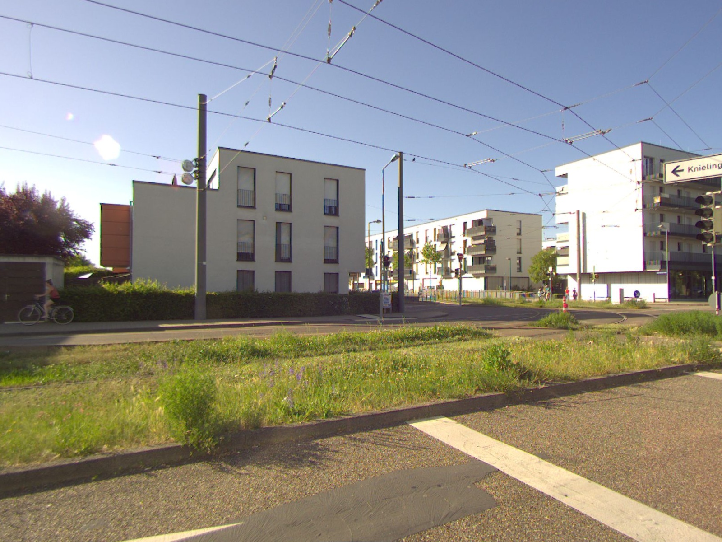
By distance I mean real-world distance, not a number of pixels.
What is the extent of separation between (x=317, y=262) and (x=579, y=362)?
22.0m

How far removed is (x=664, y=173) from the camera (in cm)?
1096

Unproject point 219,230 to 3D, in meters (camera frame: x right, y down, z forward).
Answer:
(-7.87, -2.18, 24.78)

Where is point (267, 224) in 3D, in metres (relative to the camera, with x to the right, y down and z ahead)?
(-5.50, -2.63, 26.17)

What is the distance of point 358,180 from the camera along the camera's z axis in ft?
96.5

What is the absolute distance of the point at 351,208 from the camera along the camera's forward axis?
95.5 ft

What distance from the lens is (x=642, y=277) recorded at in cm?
4879

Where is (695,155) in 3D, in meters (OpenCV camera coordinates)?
(7.75, -2.57, 10.34)

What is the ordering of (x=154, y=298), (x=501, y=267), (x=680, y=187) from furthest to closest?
(x=501, y=267) → (x=680, y=187) → (x=154, y=298)

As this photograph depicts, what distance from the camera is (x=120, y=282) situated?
756 inches

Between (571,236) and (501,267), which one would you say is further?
(501,267)

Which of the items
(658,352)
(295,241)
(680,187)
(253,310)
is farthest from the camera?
(680,187)

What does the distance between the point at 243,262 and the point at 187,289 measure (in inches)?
213

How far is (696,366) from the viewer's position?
7492 millimetres

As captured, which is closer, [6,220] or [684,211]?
[6,220]

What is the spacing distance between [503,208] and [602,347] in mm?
67342

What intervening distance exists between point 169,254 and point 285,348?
54.8 feet

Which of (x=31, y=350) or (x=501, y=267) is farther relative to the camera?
(x=501, y=267)

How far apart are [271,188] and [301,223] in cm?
269

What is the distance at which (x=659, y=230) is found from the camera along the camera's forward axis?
152 ft

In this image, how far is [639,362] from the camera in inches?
280

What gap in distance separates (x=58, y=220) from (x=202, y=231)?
32.6 feet

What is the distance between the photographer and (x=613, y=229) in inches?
1968
